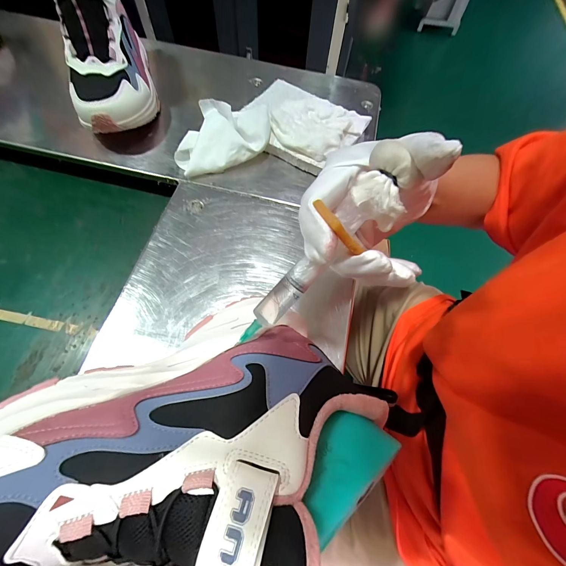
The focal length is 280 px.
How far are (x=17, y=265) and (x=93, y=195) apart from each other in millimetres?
124

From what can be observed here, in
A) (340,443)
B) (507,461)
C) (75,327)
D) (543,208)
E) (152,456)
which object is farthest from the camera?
(75,327)

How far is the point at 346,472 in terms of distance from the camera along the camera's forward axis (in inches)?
5.55

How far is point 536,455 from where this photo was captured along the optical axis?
16.6 centimetres

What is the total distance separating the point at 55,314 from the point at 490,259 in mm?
652

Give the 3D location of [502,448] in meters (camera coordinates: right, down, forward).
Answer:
(0.141, 0.106, 0.183)

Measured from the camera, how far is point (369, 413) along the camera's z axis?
167mm

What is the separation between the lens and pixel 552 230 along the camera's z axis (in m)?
0.239

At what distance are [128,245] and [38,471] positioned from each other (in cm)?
28.2

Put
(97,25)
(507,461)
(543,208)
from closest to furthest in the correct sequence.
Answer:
(507,461) < (543,208) < (97,25)

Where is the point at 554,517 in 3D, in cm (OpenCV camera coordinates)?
(14.4, 12.5, 15.1)

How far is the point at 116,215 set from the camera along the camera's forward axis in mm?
373

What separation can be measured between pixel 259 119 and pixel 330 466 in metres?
0.386

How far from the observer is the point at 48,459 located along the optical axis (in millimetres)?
123

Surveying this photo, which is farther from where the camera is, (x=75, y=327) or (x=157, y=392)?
(x=75, y=327)

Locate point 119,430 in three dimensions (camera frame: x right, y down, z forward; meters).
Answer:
(-0.077, 0.070, 0.134)

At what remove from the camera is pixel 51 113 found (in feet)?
1.603

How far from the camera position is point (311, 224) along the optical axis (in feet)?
0.521

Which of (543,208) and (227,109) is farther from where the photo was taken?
(227,109)

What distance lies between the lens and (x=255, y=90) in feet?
1.522

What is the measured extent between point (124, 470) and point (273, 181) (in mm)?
329

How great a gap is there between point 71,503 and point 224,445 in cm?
6.3

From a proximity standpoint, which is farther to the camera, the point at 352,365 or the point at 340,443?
the point at 352,365
